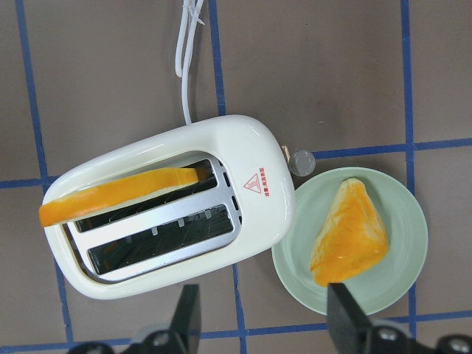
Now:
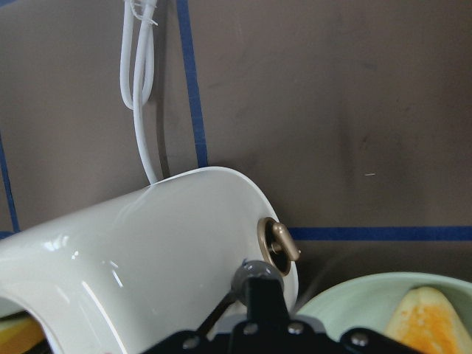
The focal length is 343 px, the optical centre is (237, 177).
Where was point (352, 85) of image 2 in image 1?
[312, 74]
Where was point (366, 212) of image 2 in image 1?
[319, 142]
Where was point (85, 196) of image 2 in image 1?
[122, 143]
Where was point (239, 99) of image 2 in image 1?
[248, 78]
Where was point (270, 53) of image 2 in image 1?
[268, 52]
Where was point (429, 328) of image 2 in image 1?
[355, 192]
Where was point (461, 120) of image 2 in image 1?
[362, 94]
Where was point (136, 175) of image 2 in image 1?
[169, 126]
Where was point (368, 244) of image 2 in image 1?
[320, 161]
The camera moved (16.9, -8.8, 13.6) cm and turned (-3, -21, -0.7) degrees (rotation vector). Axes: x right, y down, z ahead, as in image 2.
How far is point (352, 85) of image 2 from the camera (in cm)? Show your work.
In image 1: (312, 74)
Lens distortion: small
Corrected for the turn = (312, 74) rotated by (3, 21, 0.7) degrees = (468, 36)
Parallax in x = 468 - 352 = 116 px
Pixels from centre = 468 - 237 = 231 px
Depth = (focal length * move right - pixels from centre * move ahead) / parallax = (343 * 16.9 - 231 * 13.6) / 116 = (5796.7 - 3141.6) / 116 = 2655.1 / 116 = 22.9 cm
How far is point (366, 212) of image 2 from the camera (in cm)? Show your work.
In image 1: (319, 142)
Lens distortion: small
Corrected for the turn = (319, 142) rotated by (3, 21, 0.7) degrees = (474, 118)
Parallax in x = 474 - 366 = 108 px
Pixels from centre = 474 - 237 = 237 px
Depth = (focal length * move right - pixels from centre * move ahead) / parallax = (343 * 16.9 - 237 * 13.6) / 108 = (5796.7 - 3223.2) / 108 = 2573.5 / 108 = 23.8 cm
